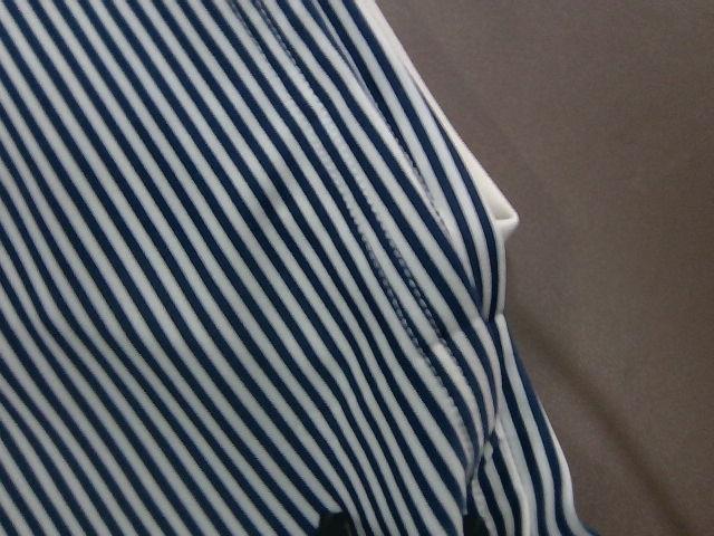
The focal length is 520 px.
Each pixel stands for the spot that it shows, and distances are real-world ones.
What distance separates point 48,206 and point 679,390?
7.56 inches

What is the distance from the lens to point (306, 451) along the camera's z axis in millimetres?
145

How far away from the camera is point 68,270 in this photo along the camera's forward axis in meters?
0.147

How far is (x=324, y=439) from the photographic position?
14.5cm

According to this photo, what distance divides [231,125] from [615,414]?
0.140m

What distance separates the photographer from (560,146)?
15.7cm

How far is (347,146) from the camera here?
147 mm

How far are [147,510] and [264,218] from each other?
0.088 metres

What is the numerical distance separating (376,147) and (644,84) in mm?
87

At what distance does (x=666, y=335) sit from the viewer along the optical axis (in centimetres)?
15.3

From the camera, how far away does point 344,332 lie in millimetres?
145

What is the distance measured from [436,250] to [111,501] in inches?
4.53

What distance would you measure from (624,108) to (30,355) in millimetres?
191

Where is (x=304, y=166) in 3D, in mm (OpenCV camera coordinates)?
(-16, -28, 148)

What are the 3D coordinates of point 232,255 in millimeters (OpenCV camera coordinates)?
(-36, -3, 147)

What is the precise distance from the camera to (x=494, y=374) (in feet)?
0.468

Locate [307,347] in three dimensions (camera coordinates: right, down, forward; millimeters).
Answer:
(-14, 23, 145)

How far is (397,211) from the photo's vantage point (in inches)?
5.65
